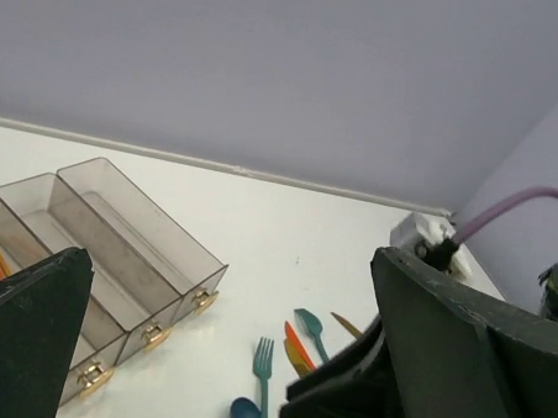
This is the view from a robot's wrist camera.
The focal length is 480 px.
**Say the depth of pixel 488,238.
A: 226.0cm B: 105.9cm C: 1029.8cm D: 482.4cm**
B

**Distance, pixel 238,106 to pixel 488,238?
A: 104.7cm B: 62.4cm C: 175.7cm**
B

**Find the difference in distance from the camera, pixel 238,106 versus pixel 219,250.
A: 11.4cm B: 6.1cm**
A

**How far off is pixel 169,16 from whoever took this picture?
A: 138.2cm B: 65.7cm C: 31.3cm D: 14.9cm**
B

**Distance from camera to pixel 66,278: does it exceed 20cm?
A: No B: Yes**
A

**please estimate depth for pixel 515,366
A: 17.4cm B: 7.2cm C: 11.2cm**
B

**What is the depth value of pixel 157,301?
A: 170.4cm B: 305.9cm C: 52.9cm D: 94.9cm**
C

